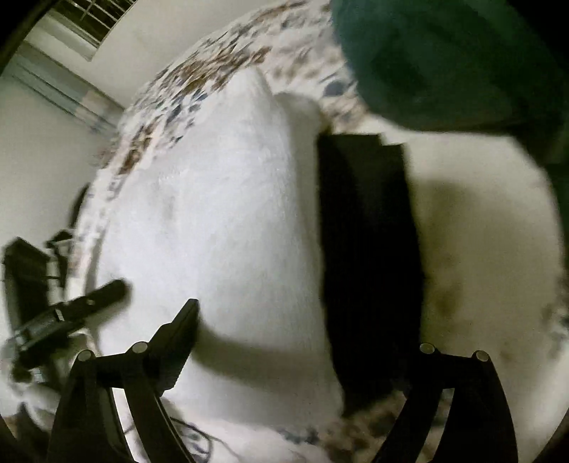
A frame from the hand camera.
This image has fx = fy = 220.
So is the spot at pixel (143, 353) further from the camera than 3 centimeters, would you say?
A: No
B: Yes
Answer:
B
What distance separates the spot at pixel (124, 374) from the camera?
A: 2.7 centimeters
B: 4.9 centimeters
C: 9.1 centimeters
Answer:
B
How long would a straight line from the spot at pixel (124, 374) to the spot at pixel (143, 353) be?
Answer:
1.4 centimeters
